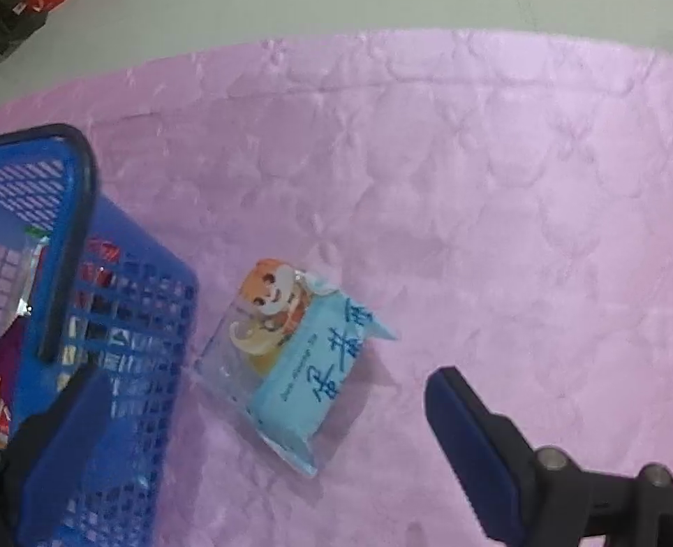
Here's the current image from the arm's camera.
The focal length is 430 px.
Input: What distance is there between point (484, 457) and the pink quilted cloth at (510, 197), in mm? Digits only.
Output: 157
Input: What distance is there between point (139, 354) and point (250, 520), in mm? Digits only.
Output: 103
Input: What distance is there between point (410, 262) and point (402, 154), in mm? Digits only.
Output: 60
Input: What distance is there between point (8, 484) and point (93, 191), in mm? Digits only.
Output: 102
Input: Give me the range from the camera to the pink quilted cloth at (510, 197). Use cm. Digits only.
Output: 20.6
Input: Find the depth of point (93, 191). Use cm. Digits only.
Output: 12.6
